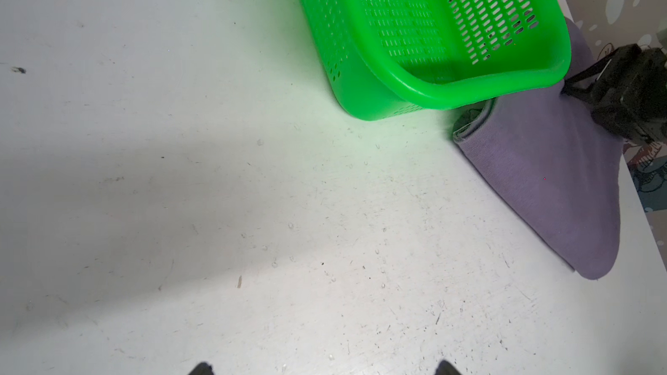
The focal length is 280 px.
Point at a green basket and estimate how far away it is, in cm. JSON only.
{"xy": [465, 93], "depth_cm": 20.2}
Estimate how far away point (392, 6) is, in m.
0.328
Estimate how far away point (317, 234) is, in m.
0.238
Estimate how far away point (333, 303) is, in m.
0.231
